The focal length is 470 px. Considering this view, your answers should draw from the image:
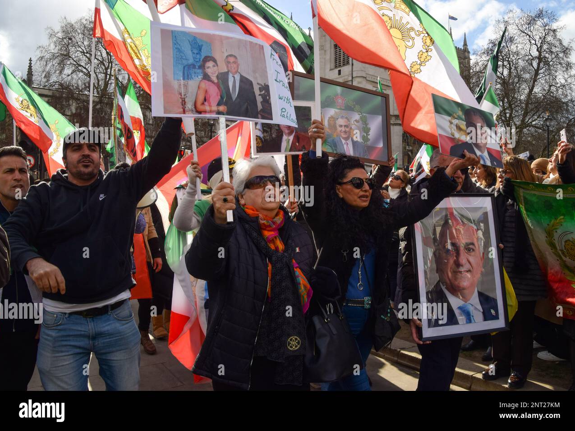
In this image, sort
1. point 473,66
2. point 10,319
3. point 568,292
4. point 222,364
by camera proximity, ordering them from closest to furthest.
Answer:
point 222,364 → point 10,319 → point 568,292 → point 473,66

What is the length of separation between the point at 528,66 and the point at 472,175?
24224mm

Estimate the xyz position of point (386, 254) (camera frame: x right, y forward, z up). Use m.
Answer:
(0.64, 3.05, -0.25)

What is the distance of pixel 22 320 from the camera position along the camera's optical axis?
2.85 meters

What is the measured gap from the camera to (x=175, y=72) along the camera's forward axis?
249 centimetres

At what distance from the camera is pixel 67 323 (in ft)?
8.19

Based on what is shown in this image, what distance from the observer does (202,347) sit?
2.43 m

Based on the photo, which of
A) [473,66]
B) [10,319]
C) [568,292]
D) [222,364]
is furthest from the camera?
[473,66]

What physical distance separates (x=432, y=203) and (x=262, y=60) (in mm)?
1441

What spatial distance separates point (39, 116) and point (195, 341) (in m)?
5.06

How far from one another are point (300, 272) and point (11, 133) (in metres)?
31.1

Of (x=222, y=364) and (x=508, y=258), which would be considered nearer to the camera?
(x=222, y=364)

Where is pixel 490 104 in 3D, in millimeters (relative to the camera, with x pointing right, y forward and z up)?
(2101, 4882, 1143)

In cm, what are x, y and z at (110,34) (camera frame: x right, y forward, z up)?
(-199, 533, 204)

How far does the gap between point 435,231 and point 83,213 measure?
2329 millimetres

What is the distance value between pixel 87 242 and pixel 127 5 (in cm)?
344

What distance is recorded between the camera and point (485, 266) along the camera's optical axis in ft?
11.6

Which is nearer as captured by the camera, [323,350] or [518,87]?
[323,350]

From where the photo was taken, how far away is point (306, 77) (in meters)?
4.01

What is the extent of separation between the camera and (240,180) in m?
2.67

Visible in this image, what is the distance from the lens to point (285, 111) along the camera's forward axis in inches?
114

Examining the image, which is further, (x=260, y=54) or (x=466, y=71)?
(x=466, y=71)

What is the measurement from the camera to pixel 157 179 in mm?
2810
